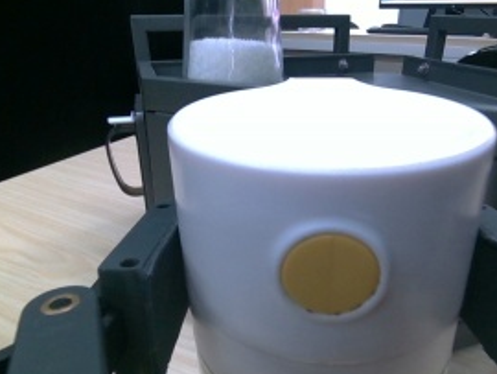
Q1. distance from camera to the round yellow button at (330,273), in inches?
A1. Around 2.5 inches.

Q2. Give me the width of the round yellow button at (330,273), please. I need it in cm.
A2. Around 1.6 centimeters.

